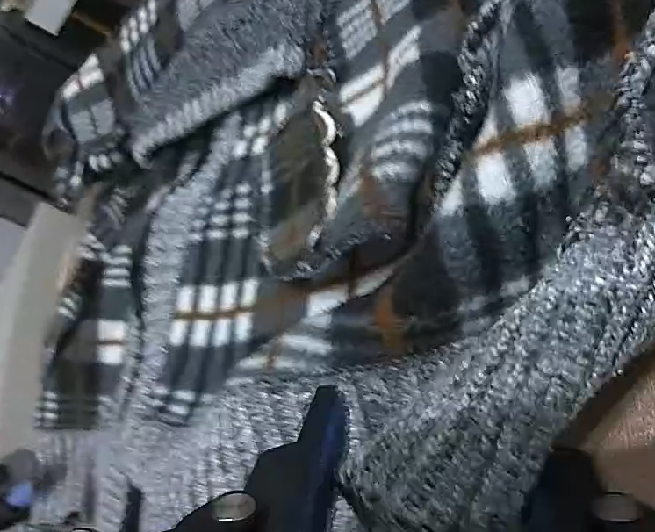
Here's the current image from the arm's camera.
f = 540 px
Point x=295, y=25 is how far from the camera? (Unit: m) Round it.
0.25 m

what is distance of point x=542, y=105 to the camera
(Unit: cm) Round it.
11 cm

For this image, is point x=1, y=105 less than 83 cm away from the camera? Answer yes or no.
No

